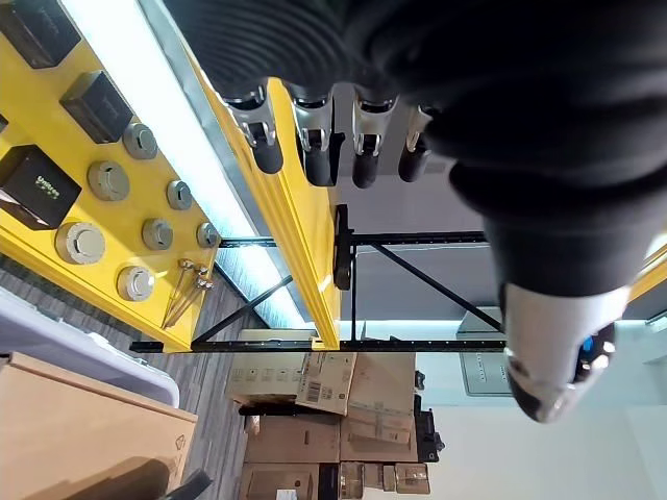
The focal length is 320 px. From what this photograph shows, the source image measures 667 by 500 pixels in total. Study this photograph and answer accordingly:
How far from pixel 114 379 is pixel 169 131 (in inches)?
38.83

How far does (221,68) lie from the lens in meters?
0.089

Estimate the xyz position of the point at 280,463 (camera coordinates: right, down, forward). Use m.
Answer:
(-0.340, 1.103, 1.838)

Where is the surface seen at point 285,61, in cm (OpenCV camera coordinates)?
(-1.4, -5.3, 8.3)

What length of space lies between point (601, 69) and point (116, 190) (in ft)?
2.990

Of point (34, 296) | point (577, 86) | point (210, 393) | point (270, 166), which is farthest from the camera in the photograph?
point (210, 393)

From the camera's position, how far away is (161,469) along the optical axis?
43.2 cm

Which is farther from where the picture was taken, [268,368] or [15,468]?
[268,368]

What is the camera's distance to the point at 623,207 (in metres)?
0.082

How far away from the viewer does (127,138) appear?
79.2 centimetres

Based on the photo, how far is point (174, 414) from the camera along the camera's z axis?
47.4 centimetres

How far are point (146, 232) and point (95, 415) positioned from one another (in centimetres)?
64.0

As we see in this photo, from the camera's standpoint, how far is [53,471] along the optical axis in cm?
28.8

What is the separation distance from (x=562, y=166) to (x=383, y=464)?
214.3 cm

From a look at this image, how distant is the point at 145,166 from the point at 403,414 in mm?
1445

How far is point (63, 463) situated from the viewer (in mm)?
297

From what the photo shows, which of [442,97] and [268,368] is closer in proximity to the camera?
[442,97]

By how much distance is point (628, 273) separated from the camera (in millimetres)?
86

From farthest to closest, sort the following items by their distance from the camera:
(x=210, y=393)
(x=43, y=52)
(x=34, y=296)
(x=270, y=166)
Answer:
(x=210, y=393) > (x=34, y=296) > (x=43, y=52) > (x=270, y=166)

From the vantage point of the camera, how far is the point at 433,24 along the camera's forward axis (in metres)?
0.063

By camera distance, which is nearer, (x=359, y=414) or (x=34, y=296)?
(x=34, y=296)

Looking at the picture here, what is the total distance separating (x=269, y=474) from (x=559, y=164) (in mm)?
2148

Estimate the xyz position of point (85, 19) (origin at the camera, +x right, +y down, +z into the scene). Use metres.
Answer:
(-0.642, -0.630, 0.802)
